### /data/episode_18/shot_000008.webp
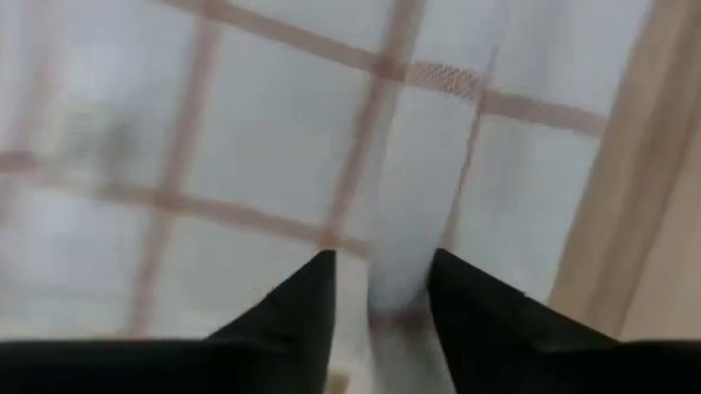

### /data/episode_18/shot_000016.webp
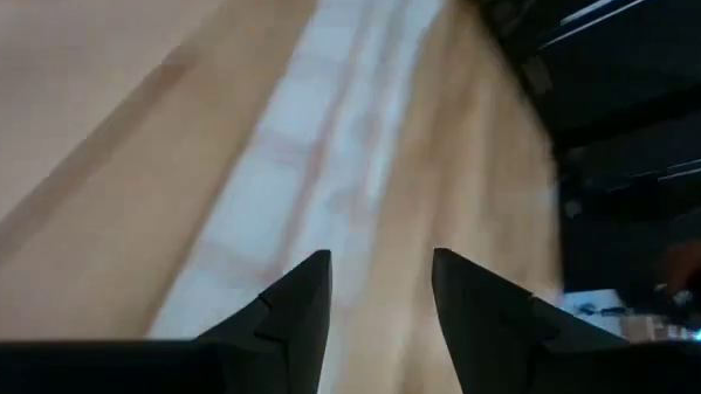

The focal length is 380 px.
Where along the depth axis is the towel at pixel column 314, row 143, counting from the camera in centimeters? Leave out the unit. 25.6
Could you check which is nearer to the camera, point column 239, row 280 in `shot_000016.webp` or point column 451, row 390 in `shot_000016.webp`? point column 239, row 280 in `shot_000016.webp`
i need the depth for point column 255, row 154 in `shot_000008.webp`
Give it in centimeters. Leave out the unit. 14.8
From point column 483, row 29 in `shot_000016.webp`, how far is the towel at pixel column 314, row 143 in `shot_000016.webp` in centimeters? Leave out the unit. 48.8
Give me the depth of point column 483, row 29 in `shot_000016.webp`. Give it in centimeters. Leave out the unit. 61.2
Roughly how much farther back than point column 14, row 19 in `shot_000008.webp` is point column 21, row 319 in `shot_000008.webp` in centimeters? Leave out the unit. 2.6
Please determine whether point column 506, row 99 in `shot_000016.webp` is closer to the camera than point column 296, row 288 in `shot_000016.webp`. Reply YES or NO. NO
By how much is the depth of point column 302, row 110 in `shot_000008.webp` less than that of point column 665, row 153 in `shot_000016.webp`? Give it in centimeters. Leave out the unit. 54.7
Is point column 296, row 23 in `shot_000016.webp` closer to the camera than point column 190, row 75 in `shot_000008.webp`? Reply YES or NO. NO
